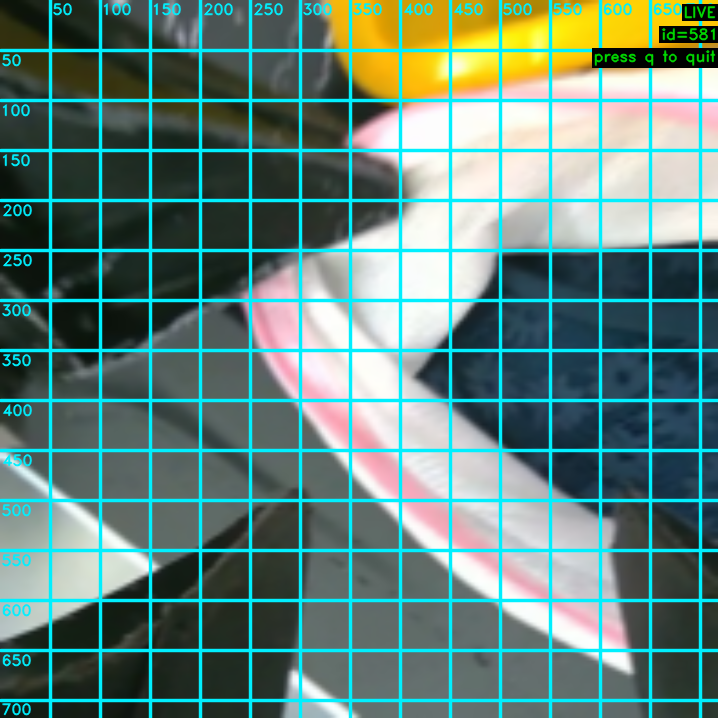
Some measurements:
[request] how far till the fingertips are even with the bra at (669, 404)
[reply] 3.5 centimeters
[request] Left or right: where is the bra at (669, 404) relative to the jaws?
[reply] Right
